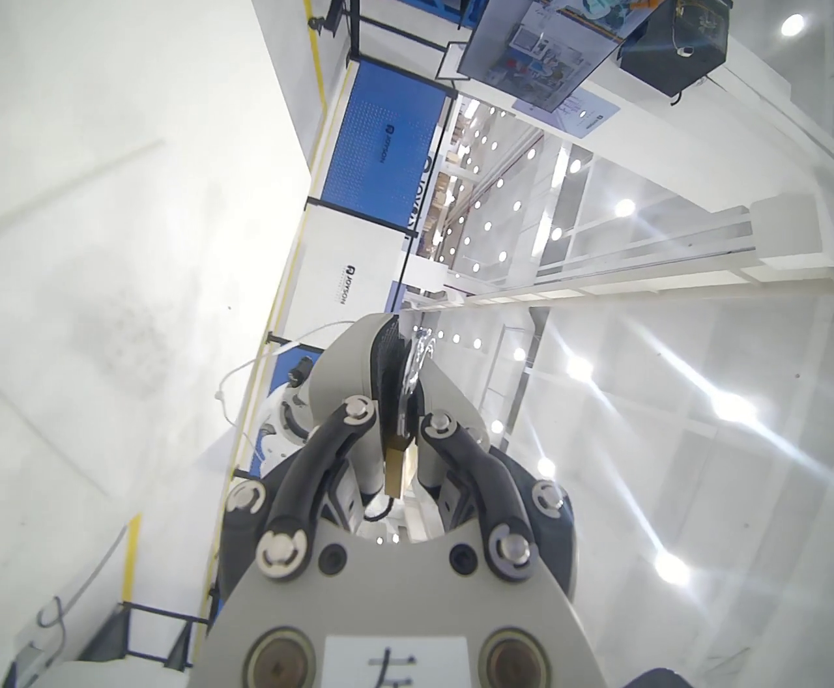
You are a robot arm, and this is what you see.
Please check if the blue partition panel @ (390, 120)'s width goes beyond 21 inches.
yes
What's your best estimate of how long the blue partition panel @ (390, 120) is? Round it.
53 inches
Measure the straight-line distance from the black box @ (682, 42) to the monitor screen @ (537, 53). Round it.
37 inches
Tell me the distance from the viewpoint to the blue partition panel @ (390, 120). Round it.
112 inches
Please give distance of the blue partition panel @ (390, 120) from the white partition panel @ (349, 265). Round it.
55 inches
